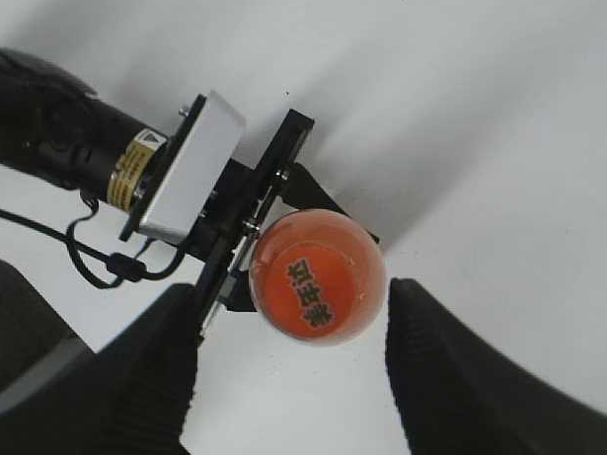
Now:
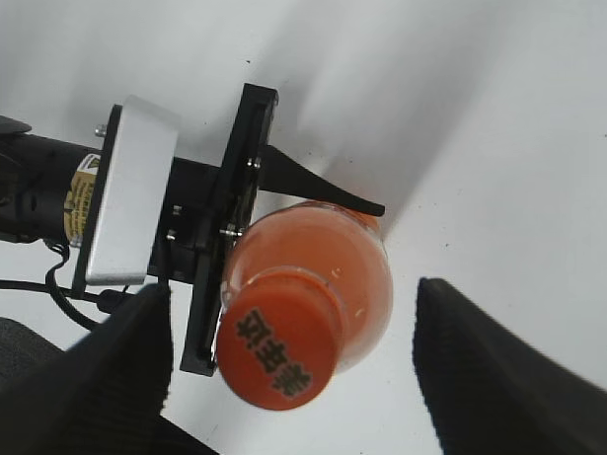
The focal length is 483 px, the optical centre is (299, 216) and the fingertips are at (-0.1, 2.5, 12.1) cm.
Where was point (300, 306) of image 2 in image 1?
[337, 263]
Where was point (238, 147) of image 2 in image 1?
[271, 158]
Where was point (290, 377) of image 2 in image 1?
[318, 313]
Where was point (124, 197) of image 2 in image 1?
[189, 167]
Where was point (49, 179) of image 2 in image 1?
[107, 140]
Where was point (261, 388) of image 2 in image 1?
[294, 317]
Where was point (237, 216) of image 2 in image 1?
[257, 214]
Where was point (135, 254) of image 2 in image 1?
[183, 217]
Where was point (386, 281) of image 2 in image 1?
[382, 281]
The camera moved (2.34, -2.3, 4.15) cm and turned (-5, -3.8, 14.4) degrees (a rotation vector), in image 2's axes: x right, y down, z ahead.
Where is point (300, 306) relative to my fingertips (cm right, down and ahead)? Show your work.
Same point in image 1: (337, 263)
Lens distortion: small
Without the rotation = (337, 263) rotated by (5, 3.8, -14.4) degrees = (374, 206)
Shift in y = 206 − 306 = -100 px
Pixels from centre = 206 − 216 = -10 px
Depth = (focal length × move down − pixels from centre × move ahead) ÷ shift = (483 × (-2.3) − (-10) × 4.15) ÷ (-100) = (-1110.9 − (-41.5)) ÷ (-100) = -1069.4 ÷ (-100) = 10.7 cm
Right of the camera = (x − centre x) × depth ÷ focal length = (300 − 299) × 10.7 ÷ 483 = 0.0 cm
Down from the camera = (y − centre y) × depth ÷ focal length = (306 − 216) × 10.7 ÷ 483 = 2.0 cm
From the fingertips = (right, down, depth) − fingertips = (0.0, 2.0, 10.7) − (-0.1, 2.5, 12.1) = (0.1, -0.5, -1.4) cm
Would the fingertips close on that exact spot? maybe
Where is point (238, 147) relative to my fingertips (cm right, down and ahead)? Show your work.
Same point in image 1: (271, 158)
Lens distortion: small
Without the rotation = (271, 158) rotated by (5, 3.8, -14.4) degrees = (284, 120)
Shift in x = 284 − 238 = 46 px
Pixels from centre = 284 − 299 = -15 px
Depth = (focal length × move right − pixels from centre × move ahead) ÷ shift = (483 × 2.34 − (-15) × 4.15) ÷ 46 = (1130.22 − (-62.25)) ÷ 46 = 1192.47 ÷ 46 = 25.9 cm
Right of the camera = (x − centre x) × depth ÷ focal length = (238 − 299) × 25.9 ÷ 483 = -3.3 cm
Down from the camera = (y − centre y) × depth ÷ focal length = (147 − 216) × 25.9 ÷ 483 = -3.7 cm
From the fingertips = (right, down, depth) − fingertips = (-3.3, -3.7, 25.9) − (-0.1, 2.5, 12.1) = (-3.2, -6.2, 13.8) cm
Would the fingertips close on that exact spot? no
